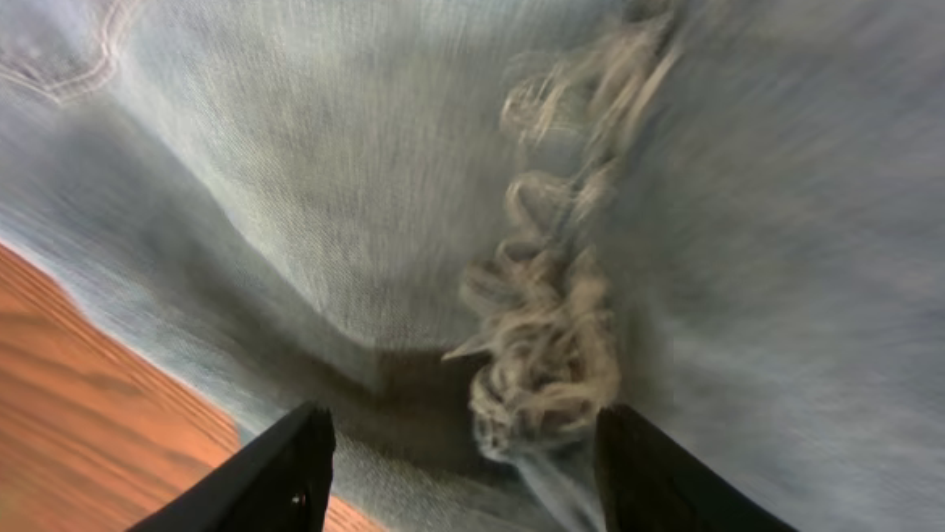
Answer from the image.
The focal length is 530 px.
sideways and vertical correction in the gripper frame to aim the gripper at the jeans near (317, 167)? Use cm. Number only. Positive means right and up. (-4.0, 2.9)
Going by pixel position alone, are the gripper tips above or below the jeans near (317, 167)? below
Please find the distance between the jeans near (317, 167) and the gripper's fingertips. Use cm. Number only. 8.2
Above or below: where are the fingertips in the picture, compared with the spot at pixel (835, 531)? above
